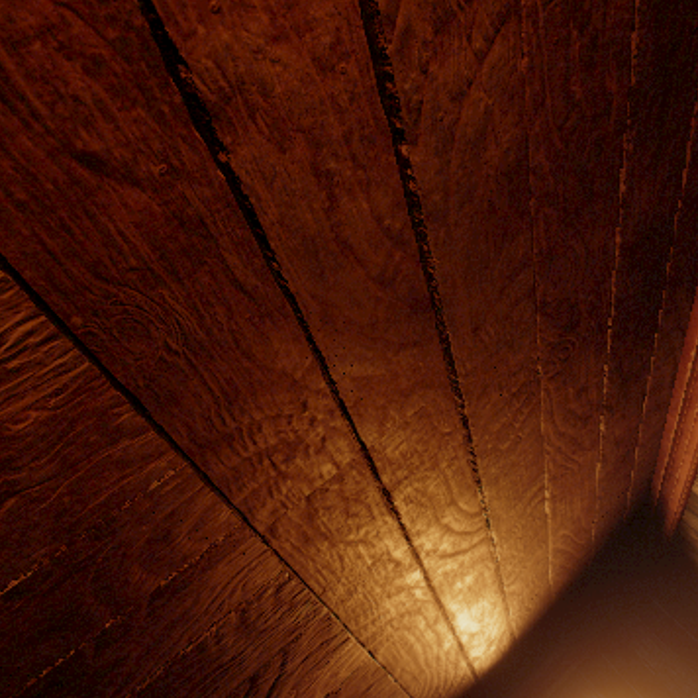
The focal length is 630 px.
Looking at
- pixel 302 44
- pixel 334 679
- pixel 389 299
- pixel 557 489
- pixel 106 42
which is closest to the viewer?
pixel 106 42

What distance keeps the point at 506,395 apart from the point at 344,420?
64 centimetres

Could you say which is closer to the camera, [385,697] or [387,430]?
[387,430]

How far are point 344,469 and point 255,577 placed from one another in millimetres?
362

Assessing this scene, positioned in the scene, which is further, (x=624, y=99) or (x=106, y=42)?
(x=624, y=99)

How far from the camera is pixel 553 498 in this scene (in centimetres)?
271

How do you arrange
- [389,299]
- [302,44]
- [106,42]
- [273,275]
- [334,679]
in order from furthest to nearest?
1. [334,679]
2. [389,299]
3. [273,275]
4. [302,44]
5. [106,42]

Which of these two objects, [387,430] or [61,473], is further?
[387,430]

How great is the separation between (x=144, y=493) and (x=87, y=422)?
0.23 meters

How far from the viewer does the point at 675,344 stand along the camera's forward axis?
2528 mm

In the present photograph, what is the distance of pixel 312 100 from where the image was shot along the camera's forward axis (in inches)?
39.4

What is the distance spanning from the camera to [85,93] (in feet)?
2.75

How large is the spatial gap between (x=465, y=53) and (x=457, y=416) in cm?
103

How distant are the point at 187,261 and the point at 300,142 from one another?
266 mm

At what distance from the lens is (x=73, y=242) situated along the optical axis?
37.0 inches

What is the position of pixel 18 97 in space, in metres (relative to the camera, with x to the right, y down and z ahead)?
(-0.38, -0.30, 0.80)

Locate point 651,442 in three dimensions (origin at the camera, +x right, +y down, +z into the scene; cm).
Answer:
(160, 49, 312)

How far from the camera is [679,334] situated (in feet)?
8.17

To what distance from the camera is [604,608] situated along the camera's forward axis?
4658 mm

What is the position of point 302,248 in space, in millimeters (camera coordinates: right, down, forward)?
(-76, -185, 1158)

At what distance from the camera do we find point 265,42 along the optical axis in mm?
912

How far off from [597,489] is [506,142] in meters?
2.25

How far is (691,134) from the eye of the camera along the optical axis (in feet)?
5.48
